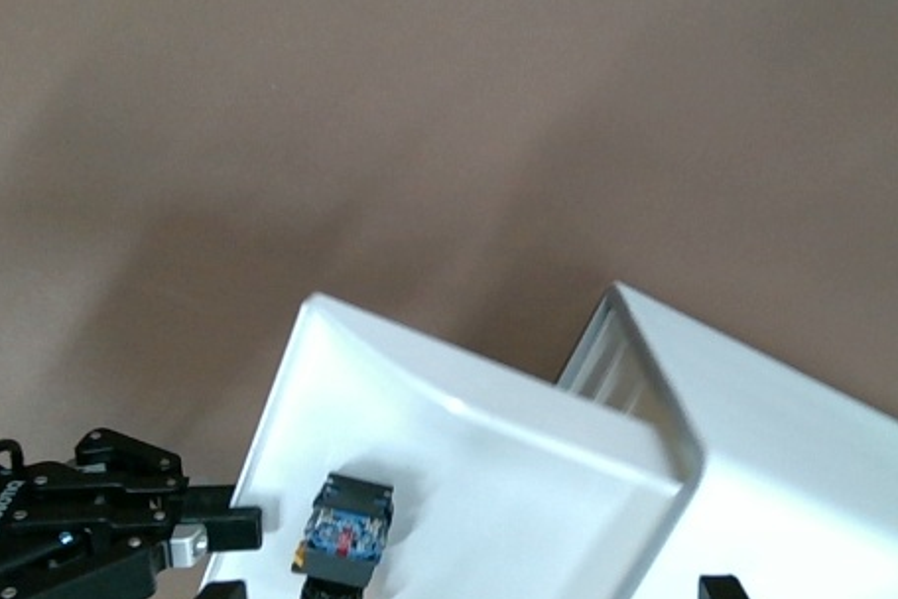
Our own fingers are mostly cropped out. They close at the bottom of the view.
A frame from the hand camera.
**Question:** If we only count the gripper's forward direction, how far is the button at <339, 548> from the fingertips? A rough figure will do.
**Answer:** 17 centimeters

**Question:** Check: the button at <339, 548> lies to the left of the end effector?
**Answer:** yes

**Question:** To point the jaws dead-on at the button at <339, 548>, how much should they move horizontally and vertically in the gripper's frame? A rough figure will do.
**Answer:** left: 7 centimeters, down: 6 centimeters

